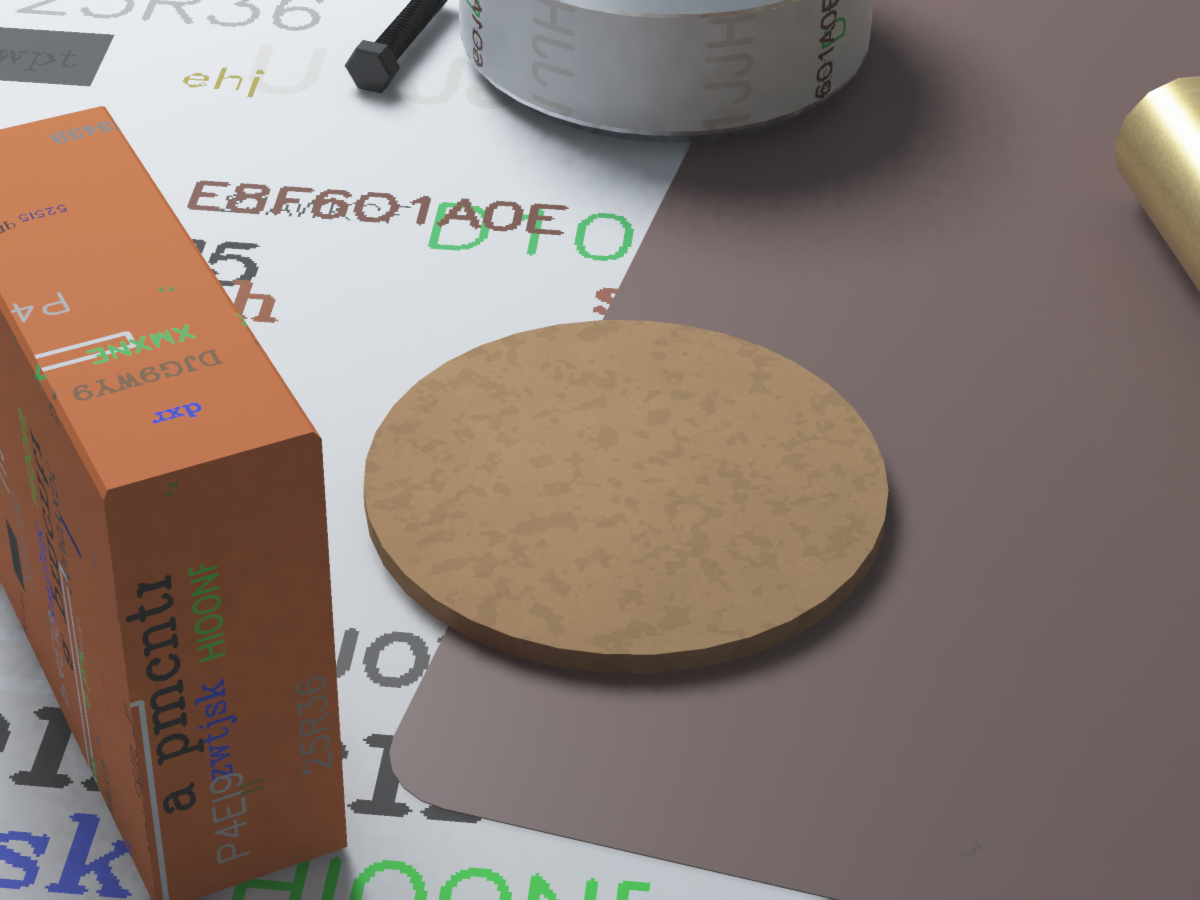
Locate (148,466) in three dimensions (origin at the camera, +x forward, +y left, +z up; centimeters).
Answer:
(33.0, 5.5, -0.2)

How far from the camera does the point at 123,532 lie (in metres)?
0.331

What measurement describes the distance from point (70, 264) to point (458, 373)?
11.2 centimetres

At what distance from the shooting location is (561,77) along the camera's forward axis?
0.523 metres

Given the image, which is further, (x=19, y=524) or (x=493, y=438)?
(x=493, y=438)

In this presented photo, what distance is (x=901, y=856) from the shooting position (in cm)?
38.4

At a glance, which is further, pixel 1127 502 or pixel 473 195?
pixel 473 195

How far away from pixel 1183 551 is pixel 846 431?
2.33 inches

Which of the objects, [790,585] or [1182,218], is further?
[1182,218]

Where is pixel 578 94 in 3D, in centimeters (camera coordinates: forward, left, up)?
(52.3, 0.4, 6.9)

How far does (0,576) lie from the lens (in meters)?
0.424

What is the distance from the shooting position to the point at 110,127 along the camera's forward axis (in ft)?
1.281

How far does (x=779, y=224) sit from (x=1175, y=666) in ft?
0.433

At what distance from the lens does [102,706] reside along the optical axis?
369 mm

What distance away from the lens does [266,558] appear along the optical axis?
1.129 ft

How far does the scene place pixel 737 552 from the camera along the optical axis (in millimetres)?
429

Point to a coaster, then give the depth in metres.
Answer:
(625, 496), 0.439 metres

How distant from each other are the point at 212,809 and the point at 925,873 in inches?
3.97
